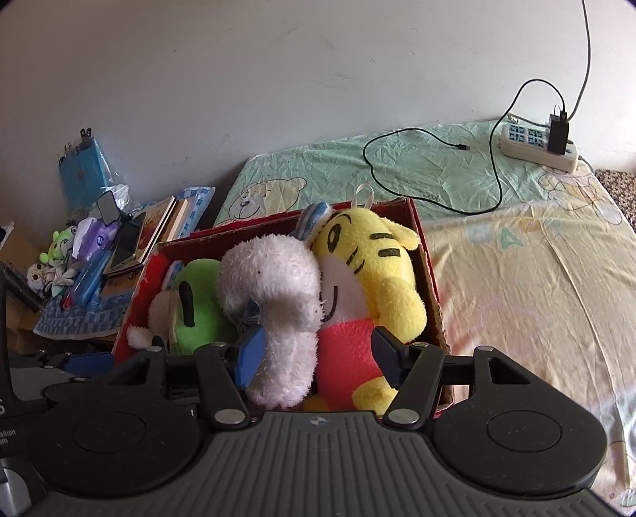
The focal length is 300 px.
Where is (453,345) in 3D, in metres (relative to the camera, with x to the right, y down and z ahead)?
(0.141, 0.092, 0.282)

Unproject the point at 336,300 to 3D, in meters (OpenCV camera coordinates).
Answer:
(0.012, 0.029, 0.204)

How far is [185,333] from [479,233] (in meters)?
0.370

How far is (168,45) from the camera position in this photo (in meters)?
0.463

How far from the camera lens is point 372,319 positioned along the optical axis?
19.0cm

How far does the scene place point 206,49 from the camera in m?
0.483

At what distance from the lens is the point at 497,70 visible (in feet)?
1.505

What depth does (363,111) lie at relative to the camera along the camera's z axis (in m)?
0.587

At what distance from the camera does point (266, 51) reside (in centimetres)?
49.2

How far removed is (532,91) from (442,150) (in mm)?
313

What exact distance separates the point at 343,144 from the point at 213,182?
1.221 ft

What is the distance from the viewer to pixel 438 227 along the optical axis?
1.260 ft

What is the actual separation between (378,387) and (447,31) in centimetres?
63.1

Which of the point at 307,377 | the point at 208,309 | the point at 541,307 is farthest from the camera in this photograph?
the point at 541,307

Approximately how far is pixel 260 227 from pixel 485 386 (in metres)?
0.257

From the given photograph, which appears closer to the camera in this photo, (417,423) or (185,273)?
(417,423)

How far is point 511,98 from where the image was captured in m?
0.499

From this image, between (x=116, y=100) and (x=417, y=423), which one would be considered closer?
(x=417, y=423)

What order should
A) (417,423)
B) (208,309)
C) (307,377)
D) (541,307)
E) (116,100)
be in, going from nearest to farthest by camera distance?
1. (417,423)
2. (307,377)
3. (208,309)
4. (541,307)
5. (116,100)

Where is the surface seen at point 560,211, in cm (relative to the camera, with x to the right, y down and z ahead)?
(37.6, -7.4, 34.5)

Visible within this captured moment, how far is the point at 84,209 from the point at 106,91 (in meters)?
0.369

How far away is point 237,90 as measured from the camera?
0.562m
